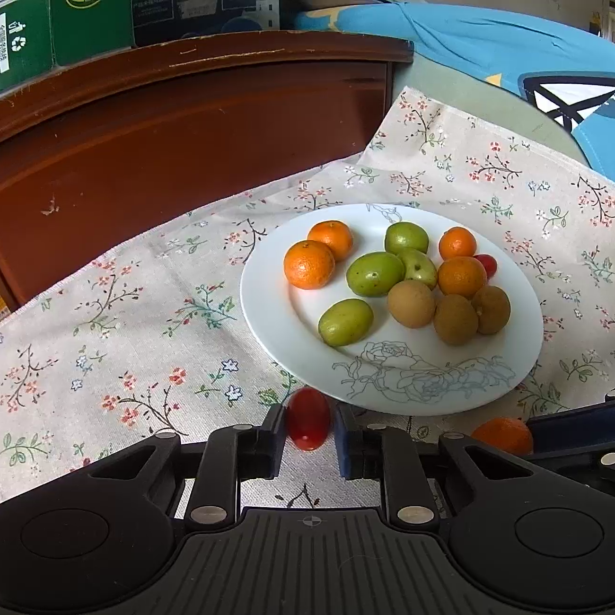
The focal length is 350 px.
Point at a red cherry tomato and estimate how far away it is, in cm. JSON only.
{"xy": [308, 418], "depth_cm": 15.1}
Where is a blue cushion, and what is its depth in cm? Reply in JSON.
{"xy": [549, 71], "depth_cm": 21.1}
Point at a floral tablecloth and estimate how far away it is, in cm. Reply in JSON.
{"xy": [99, 355], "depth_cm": 19.8}
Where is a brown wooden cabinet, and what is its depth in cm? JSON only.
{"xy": [146, 156], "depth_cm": 23.6}
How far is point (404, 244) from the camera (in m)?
0.239
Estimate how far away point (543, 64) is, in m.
0.210
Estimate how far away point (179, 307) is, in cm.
22.8
